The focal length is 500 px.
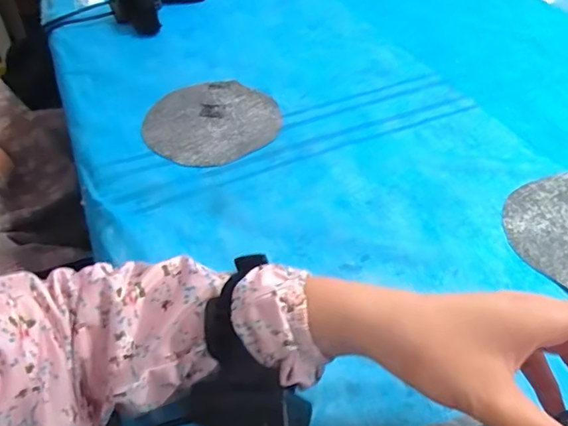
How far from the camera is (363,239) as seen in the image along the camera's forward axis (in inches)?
16.69

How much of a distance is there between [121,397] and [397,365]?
0.515 ft

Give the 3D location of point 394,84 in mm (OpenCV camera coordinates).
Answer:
(131, -152, 589)

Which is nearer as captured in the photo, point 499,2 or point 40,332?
point 40,332

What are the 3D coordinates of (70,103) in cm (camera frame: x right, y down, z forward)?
(-25.6, -13.0, 59.3)

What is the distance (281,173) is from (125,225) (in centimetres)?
15.4

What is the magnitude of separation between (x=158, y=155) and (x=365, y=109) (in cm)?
23.4

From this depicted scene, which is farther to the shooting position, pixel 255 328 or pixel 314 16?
pixel 314 16

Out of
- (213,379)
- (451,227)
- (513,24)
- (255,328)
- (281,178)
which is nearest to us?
(255,328)

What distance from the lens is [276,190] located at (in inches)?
18.56

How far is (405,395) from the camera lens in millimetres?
331

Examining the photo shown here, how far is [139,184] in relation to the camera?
1.584ft

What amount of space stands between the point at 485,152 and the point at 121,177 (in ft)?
1.200

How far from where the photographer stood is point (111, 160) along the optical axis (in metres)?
0.515

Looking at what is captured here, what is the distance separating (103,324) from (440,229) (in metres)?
0.282

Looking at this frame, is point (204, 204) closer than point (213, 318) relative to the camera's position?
No

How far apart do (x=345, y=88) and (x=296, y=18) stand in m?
0.197

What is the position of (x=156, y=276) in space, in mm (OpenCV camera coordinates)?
(-80, 40, 312)

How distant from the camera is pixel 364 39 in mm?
678

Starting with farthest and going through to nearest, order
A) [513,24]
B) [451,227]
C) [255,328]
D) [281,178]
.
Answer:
[513,24], [281,178], [451,227], [255,328]

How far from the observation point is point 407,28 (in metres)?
0.716

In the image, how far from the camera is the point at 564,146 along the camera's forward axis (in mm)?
507

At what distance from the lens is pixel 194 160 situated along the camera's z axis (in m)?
0.508
